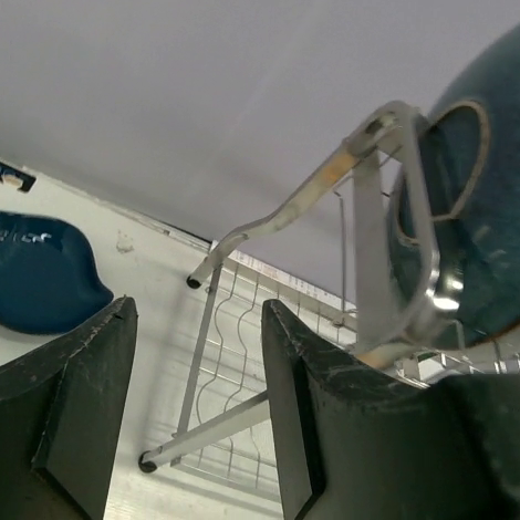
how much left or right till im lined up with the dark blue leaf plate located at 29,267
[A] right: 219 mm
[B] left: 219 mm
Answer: B
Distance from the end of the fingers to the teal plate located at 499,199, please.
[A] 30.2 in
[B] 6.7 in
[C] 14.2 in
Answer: B
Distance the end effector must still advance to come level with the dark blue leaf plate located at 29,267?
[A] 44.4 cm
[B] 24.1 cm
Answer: B
